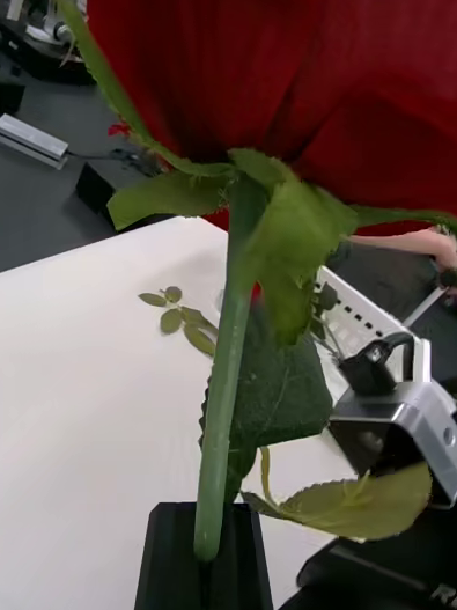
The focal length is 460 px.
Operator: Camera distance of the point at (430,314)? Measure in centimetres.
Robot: around 374.1 cm
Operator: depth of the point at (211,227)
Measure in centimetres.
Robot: around 104.3 cm
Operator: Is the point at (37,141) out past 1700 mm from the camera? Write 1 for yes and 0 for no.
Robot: 1
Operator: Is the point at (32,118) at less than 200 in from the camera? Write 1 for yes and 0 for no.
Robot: 1
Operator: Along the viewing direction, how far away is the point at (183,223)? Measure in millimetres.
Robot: around 978 mm
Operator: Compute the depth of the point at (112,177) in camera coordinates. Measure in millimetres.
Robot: around 2230 mm
